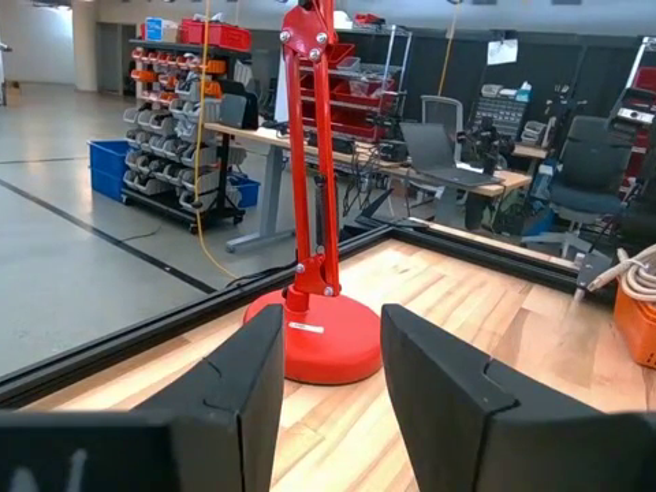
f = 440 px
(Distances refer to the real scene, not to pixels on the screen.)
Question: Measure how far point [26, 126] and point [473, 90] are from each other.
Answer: ~530.4 cm.

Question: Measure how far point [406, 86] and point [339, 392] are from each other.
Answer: ~516.2 cm.

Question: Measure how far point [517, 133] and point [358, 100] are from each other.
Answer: ~179.8 cm.

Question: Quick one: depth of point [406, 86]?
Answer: ~509.4 cm.

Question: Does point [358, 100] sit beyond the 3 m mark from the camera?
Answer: Yes.

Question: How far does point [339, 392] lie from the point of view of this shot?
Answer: ~38.7 cm.

